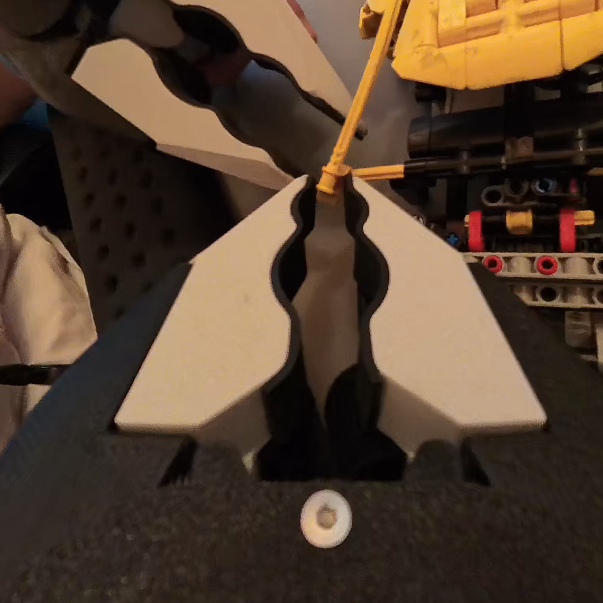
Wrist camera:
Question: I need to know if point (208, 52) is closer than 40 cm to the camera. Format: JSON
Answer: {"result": true}

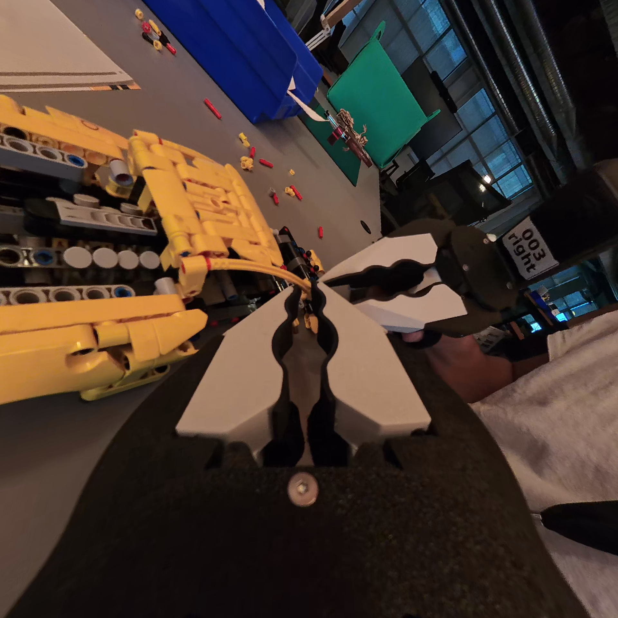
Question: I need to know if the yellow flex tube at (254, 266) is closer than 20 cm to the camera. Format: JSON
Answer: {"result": true}

